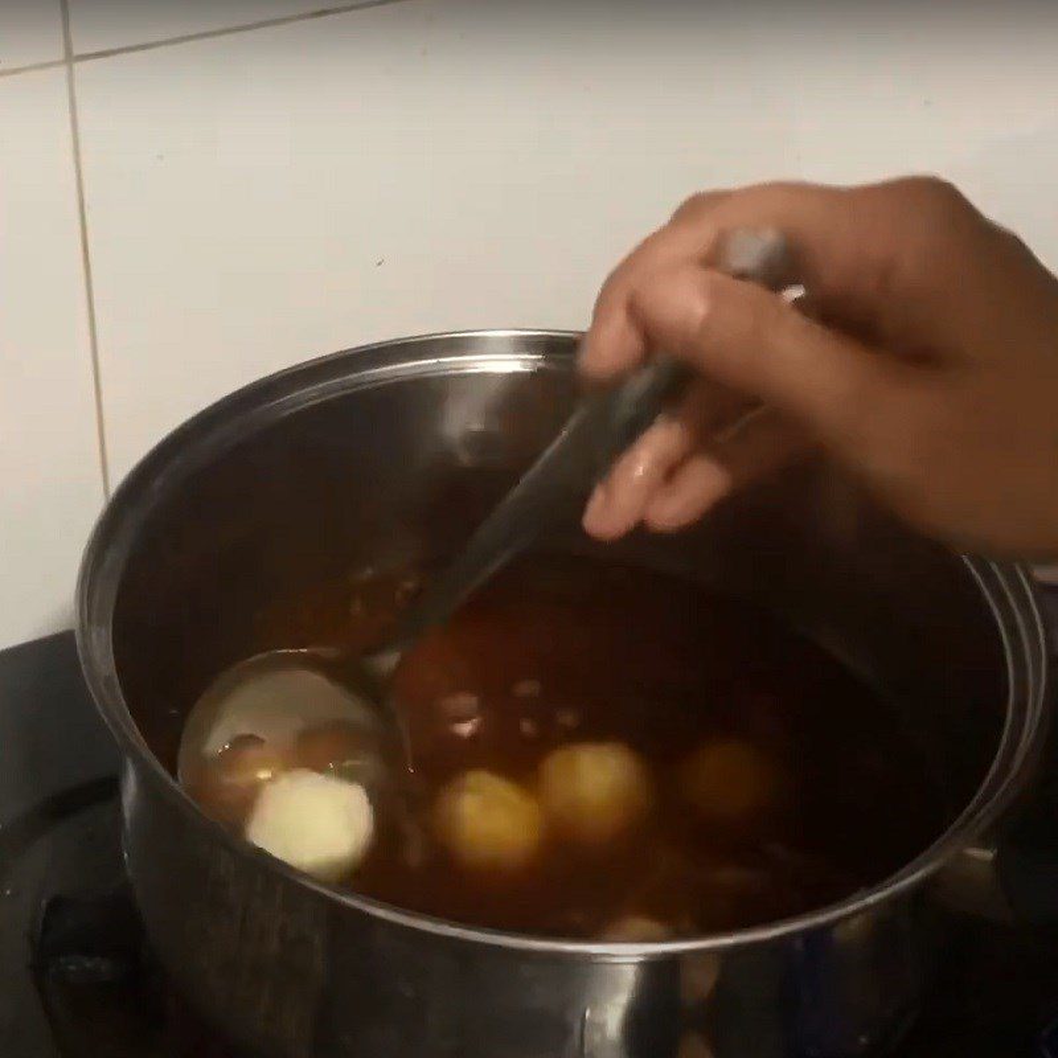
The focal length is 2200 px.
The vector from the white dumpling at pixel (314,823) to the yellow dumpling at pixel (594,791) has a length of 3.1 in.
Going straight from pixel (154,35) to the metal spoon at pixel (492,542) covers 6.1 in.
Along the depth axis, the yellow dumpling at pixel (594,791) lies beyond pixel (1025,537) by 4.5 in.
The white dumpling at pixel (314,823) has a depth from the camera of 21.2 in.
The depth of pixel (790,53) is 23.8 in.
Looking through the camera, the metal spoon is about 22.9 in away.
